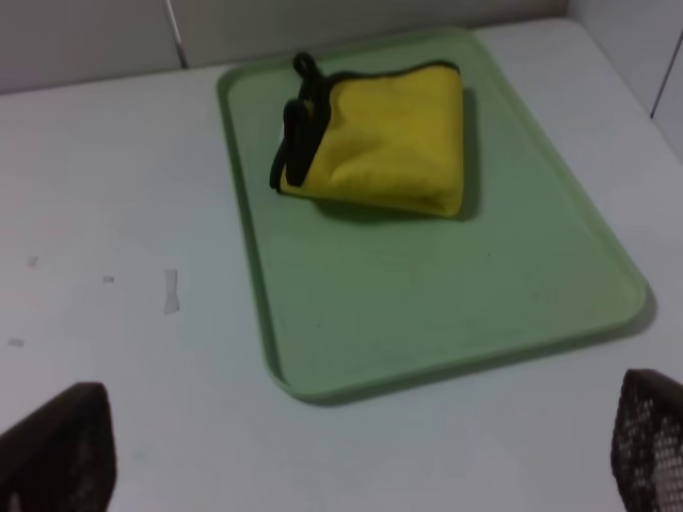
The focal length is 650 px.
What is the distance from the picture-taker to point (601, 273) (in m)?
0.48

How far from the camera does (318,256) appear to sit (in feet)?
1.63

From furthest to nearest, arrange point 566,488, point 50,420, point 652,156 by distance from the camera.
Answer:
1. point 652,156
2. point 566,488
3. point 50,420

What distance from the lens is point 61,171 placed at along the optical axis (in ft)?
1.87

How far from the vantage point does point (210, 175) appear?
56.0cm

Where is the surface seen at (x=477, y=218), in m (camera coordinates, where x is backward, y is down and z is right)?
(-0.514, -0.031, 0.105)

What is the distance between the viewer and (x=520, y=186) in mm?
536

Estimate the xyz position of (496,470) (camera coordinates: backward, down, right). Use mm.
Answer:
(-387, 127, 90)

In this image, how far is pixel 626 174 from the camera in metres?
0.54

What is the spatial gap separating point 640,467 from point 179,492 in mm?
332

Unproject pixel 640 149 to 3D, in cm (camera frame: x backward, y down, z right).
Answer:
(-56.1, -9.1, 25.3)

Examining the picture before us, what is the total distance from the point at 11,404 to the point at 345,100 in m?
0.34

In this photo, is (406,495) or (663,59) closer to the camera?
(406,495)

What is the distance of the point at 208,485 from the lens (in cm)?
38.7

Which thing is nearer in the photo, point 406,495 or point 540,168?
point 406,495

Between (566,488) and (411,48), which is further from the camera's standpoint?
(411,48)

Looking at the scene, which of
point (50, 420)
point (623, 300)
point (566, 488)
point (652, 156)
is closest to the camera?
point (50, 420)

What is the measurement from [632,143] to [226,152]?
352mm

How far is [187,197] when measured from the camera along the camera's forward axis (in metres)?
0.54

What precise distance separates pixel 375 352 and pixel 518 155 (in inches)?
9.13

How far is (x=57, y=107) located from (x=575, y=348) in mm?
512

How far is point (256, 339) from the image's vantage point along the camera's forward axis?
45.2cm

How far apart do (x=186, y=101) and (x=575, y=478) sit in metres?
0.47
